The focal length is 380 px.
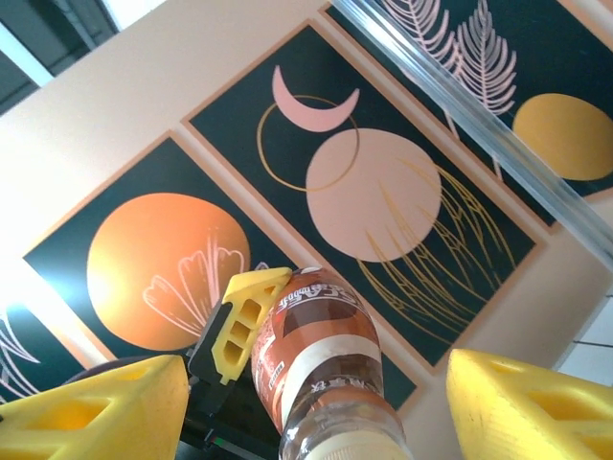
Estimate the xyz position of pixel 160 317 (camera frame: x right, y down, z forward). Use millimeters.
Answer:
(-236, 135, 611)

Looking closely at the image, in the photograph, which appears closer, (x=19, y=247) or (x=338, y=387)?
(x=338, y=387)

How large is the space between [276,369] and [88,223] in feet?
1.966

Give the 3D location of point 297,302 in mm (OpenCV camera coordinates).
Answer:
(-4, 30, 167)

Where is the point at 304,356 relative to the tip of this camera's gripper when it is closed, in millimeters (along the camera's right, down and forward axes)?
(-3, 9, 41)

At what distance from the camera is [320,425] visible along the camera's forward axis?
0.102 metres

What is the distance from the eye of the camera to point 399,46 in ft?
2.379

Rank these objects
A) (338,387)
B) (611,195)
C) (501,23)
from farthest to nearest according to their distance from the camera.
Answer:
(611,195) → (501,23) → (338,387)

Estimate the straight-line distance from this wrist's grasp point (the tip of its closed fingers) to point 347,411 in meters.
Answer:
0.020

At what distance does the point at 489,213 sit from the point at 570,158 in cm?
15.8

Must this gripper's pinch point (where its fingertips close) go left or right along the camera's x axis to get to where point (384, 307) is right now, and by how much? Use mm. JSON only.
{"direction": "right", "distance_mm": 134}

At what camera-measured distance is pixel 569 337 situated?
61.3 cm

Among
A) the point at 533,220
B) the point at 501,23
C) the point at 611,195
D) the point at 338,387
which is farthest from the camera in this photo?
the point at 533,220

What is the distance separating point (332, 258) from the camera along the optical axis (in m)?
0.663

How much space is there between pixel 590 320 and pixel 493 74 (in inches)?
17.24

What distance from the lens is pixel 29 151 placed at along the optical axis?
0.633m

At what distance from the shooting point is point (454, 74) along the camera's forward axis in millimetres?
705

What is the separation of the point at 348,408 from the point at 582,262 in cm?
78.7

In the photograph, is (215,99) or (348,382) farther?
(215,99)

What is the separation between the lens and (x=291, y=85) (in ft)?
2.331

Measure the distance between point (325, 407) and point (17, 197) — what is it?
710mm

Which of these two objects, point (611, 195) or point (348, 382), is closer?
point (348, 382)

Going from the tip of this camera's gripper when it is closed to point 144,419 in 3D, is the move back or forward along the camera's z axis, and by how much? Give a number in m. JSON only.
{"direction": "back", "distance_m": 0.020}

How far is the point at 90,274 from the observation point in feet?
2.000

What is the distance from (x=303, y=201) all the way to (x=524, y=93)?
0.414 m

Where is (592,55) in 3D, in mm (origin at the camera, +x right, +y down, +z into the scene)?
(391, -244, 512)

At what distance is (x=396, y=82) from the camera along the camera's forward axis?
0.736 m
